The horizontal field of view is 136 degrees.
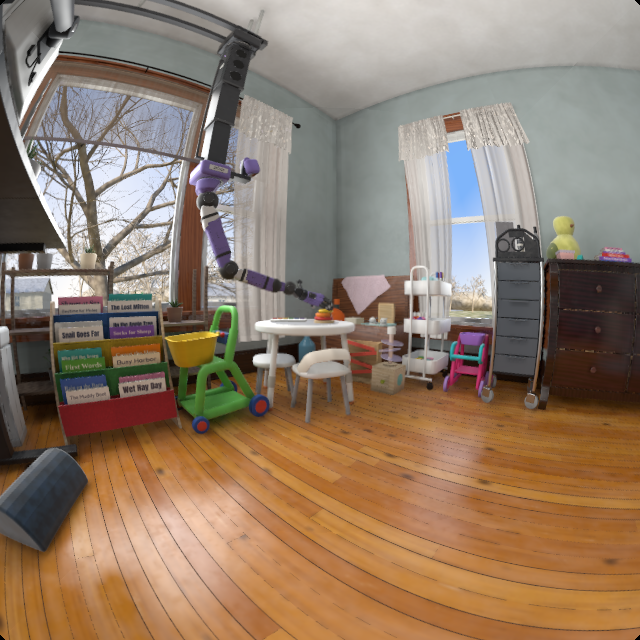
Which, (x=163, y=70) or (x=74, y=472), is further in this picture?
(x=163, y=70)

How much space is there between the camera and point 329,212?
9.077 ft

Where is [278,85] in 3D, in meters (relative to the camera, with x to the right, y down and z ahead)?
(-0.435, -2.461, 2.066)

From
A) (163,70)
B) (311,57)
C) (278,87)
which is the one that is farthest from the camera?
(278,87)

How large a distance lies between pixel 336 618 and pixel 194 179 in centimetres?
165.6

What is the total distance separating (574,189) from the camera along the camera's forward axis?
1.248 m

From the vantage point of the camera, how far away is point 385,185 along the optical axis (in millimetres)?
2420

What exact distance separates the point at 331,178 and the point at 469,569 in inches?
127.48

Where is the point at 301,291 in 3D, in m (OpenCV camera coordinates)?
(-0.097, -0.149, 1.410)

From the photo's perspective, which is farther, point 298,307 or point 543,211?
point 298,307

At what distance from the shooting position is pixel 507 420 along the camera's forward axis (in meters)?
1.103

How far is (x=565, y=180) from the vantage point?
1.286 meters

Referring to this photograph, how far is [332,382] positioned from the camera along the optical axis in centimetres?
193.4

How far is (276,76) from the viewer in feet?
6.314

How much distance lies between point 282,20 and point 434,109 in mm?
1653

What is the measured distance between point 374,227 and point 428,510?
2.448 metres

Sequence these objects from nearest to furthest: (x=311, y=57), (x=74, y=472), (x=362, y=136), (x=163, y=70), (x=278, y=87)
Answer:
(x=74, y=472) → (x=163, y=70) → (x=311, y=57) → (x=278, y=87) → (x=362, y=136)

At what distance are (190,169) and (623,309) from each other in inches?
114.53

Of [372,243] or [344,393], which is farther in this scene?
[372,243]

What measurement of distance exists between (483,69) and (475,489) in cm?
323.2

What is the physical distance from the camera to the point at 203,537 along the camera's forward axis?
19.00 inches

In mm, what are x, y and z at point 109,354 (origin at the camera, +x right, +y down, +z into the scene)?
(-929, 152, 936)

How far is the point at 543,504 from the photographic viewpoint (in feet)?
1.578
